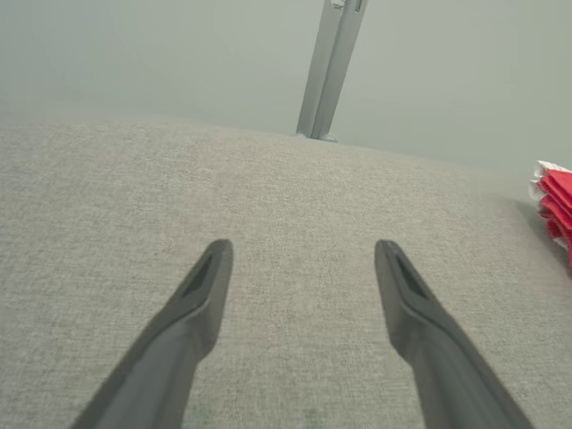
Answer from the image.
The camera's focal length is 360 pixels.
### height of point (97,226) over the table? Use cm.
roughly 0.0 cm

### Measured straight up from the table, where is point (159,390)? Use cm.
roughly 8.5 cm

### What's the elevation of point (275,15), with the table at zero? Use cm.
roughly 4.6 cm

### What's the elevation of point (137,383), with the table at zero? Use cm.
roughly 8.6 cm

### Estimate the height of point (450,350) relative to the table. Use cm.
roughly 9.6 cm

